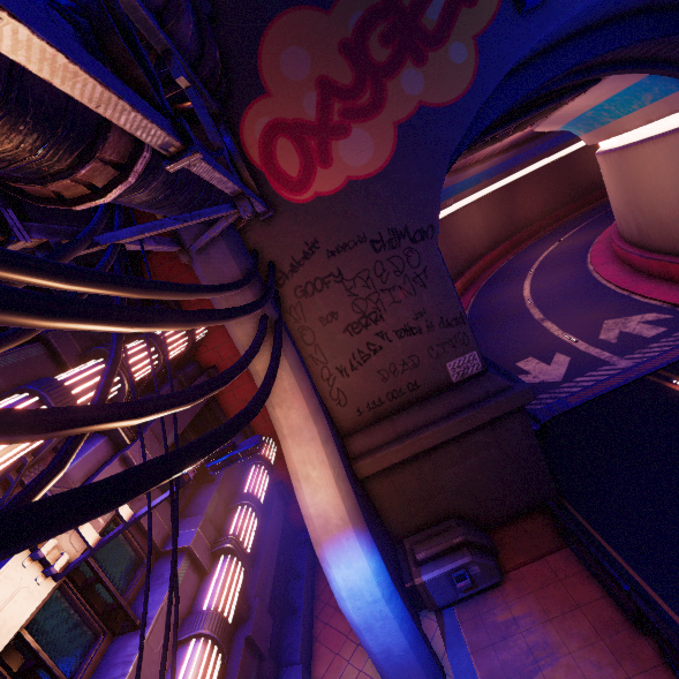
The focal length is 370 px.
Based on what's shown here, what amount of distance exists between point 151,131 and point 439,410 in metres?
9.24

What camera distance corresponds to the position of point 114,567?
260 inches

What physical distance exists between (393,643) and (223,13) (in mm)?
13913

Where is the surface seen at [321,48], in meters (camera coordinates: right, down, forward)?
(-0.42, -6.76, 8.46)

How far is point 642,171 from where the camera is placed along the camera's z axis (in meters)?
19.4

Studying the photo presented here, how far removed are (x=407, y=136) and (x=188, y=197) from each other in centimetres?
597

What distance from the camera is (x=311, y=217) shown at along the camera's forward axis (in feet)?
30.5

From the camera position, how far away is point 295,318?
32.3 ft

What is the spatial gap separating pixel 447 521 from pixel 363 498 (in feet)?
8.88

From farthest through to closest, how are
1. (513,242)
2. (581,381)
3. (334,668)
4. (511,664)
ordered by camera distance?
(513,242) > (581,381) > (334,668) > (511,664)

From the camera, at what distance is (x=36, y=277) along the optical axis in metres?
2.20

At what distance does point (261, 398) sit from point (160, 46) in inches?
204

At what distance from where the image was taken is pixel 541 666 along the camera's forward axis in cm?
759

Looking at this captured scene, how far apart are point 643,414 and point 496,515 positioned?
21.8 ft

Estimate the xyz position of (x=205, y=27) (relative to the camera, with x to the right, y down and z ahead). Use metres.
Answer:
(-2.42, -5.68, 6.66)

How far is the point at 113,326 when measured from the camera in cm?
229

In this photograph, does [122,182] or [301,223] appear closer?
[122,182]

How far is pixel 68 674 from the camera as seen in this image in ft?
17.2

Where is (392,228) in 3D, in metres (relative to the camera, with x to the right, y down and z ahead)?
(1.38, -2.86, 9.41)

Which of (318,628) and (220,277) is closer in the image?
(220,277)

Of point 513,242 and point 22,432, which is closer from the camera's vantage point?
point 22,432

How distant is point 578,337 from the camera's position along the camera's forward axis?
63.4 ft

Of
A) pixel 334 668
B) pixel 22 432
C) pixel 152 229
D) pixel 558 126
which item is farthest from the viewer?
pixel 558 126
